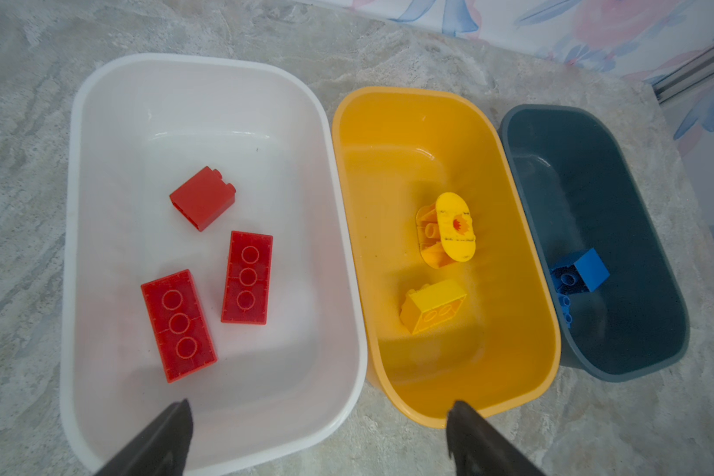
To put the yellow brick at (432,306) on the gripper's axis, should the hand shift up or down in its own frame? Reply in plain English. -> It's down in the gripper's frame.
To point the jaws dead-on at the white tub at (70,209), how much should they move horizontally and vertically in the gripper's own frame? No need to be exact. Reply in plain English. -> Move 0.14 m left and 0.03 m up.
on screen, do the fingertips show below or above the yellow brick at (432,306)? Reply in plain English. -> The fingertips appear below the yellow brick at (432,306) in the photo.
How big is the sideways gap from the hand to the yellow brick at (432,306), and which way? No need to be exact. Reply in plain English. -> Just about 0.09 m right.
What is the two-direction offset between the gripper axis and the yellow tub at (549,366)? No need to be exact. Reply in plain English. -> Shift 0.18 m right and 0.09 m down.
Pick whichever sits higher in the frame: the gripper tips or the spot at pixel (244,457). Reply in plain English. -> In the frame, the gripper tips appear higher than the spot at pixel (244,457).
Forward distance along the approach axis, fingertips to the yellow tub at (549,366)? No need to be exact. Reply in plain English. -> 0.10 m from the fingertips.
